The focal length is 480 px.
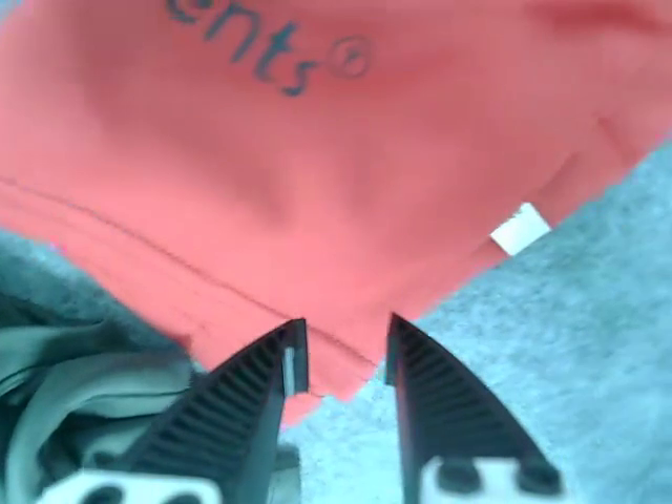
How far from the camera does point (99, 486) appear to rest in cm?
7.3

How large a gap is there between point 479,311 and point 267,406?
0.306 ft

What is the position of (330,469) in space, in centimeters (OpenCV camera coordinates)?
(0.1, 9.8, 21.2)

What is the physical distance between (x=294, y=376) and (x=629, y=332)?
0.14 m

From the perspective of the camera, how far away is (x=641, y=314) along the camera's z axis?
174mm

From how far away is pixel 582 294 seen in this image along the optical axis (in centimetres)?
16.6

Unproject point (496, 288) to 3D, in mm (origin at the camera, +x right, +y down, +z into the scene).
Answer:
(57, 13, 161)

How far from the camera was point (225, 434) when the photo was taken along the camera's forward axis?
9.1 centimetres

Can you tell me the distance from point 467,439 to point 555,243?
8.9 cm

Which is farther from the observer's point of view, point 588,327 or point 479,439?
point 588,327

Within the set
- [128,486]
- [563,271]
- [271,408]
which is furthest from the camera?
[563,271]

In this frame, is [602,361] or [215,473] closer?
[215,473]

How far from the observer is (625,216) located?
14.9 centimetres

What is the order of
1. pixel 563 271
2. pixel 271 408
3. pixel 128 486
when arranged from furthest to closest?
pixel 563 271
pixel 271 408
pixel 128 486

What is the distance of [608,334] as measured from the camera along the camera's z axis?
7.02 inches

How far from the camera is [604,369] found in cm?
18.9

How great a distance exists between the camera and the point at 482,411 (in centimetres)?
9.3

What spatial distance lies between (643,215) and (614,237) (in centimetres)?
1.0

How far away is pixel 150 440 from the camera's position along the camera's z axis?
0.09m

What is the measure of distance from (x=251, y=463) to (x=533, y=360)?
0.13 metres

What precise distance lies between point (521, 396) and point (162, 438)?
15.2 cm

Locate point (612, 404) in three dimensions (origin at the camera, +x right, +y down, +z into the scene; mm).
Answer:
(120, 66, 202)
